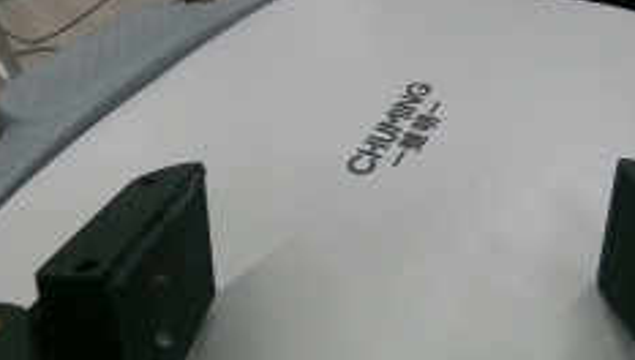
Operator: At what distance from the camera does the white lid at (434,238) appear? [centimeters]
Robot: about 10.2cm
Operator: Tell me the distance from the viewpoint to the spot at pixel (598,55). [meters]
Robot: about 0.160m
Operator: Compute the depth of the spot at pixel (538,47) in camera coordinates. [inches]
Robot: about 6.5in
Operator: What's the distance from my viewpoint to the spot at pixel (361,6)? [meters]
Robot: about 0.188m
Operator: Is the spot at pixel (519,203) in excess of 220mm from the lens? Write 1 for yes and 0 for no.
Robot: 0
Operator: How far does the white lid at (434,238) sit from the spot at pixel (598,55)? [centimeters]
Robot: about 9.3cm
